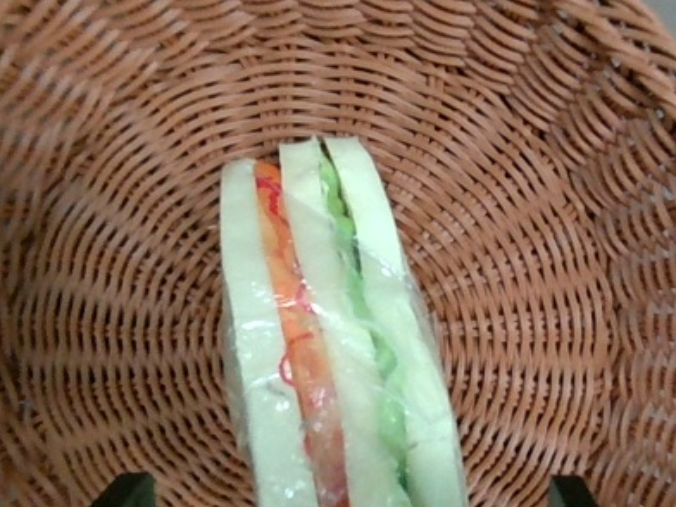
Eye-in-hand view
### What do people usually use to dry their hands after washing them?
A towel

### Check: the sandwich at pixel x=340, y=373 nearer than 0.2 metres to camera? Reply YES or NO.
YES.

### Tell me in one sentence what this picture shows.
A sandwich in clear plastic wrap lies in a brown wicker basket, seen from above.

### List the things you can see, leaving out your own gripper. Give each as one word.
Sandwich, wrapper, basket

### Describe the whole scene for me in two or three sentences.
I'm looking down into a brown woven basket. Inside it is a sandwich with pale bread and layers of orange and green filling, covered in clear plastic wrap. Two dark tips, probably my gripper's, show at the bottom edge of the view.

### Need depth of the spot at pixel x=419, y=230 from the camera. Report lengths in m. Reply in plain English.
The estimated depth of the spot at pixel x=419, y=230 from the camera is 0.235 metres.

